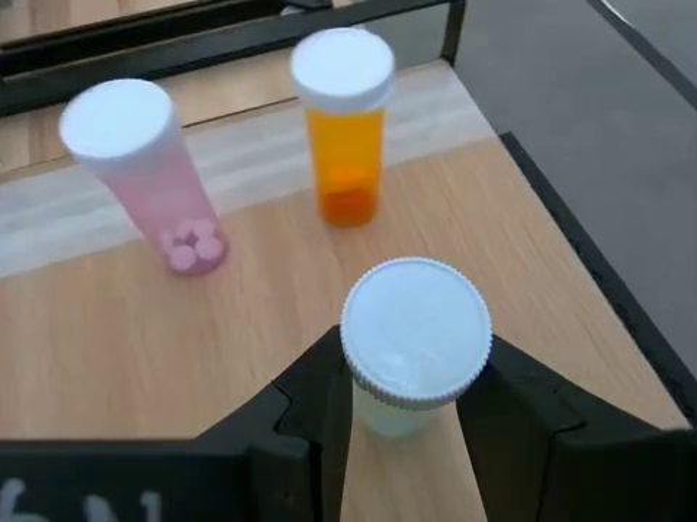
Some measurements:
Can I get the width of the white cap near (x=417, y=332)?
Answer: Just about 2.8 cm.
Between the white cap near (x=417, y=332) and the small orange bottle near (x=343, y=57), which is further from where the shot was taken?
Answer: The small orange bottle, I'd say.
